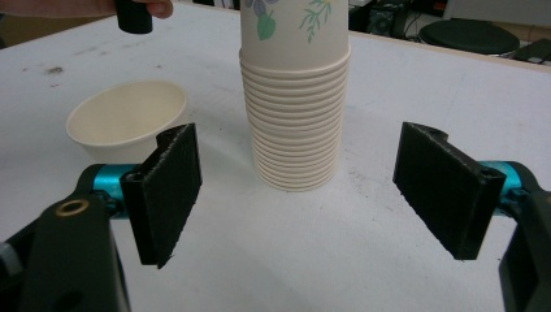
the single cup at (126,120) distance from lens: 206 millimeters
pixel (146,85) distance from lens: 200 millimeters
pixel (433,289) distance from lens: 163 millimeters
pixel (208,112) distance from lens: 311 millimeters
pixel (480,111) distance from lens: 290 millimeters
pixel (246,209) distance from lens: 211 millimeters
